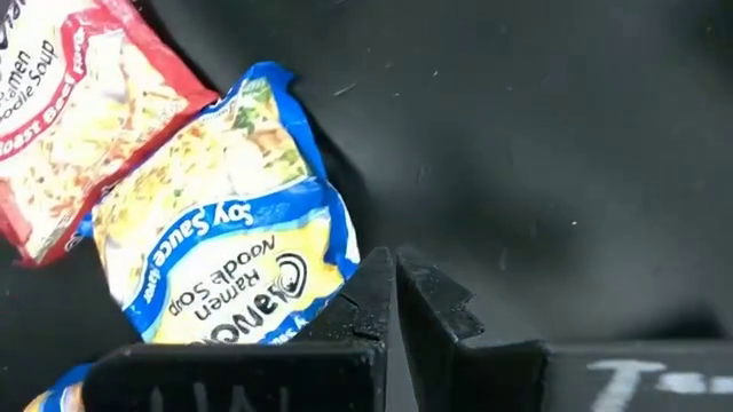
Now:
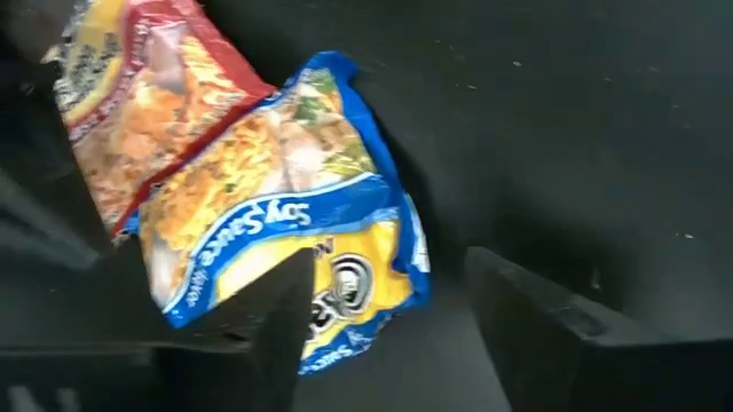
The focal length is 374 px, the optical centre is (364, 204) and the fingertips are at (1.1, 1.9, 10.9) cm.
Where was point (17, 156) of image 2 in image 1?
out of view
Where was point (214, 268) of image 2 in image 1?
[167, 267]
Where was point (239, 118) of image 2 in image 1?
[184, 125]
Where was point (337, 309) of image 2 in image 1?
[282, 298]
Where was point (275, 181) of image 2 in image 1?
[220, 185]
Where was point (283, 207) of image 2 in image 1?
[228, 209]
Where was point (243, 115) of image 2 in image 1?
[187, 122]
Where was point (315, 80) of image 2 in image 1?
[253, 90]
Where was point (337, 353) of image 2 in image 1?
[285, 335]
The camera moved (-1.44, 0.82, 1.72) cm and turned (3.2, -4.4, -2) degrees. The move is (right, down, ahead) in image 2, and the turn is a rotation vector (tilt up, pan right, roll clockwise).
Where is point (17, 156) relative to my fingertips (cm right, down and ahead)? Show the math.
In image 1: out of view, so can't triangulate
Depth by eye ≈ 13.4 cm
Right of the camera ≈ -12.6 cm
Down from the camera ≈ -1.7 cm
From the fingertips = (right, down, depth) − fingertips = (-12.6, -1.7, 13.4) − (1.1, 1.9, 10.9) = (-13.7, -3.6, 2.5) cm
Is that point where the fingertips would close? no
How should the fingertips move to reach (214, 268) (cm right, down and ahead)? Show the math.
In image 1: (167, 267)
Lens distortion: small, but there's too little parallax to triangulate reliably
Depth by eye ≈ 15.3 cm
Right of the camera = (x − centre x) × depth ÷ focal length = (214 − 364) × 15.3 ÷ 374 = -6.1 cm
Down from the camera = (y − centre y) × depth ÷ focal length = (268 − 204) × 15.3 ÷ 374 = 2.6 cm
From the fingertips = (right, down, depth) − fingertips = (-6.1, 2.6, 15.3) − (1.1, 1.9, 10.9) = (-7.2, 0.7, 4.4) cm
Is that point where the fingertips would close? no
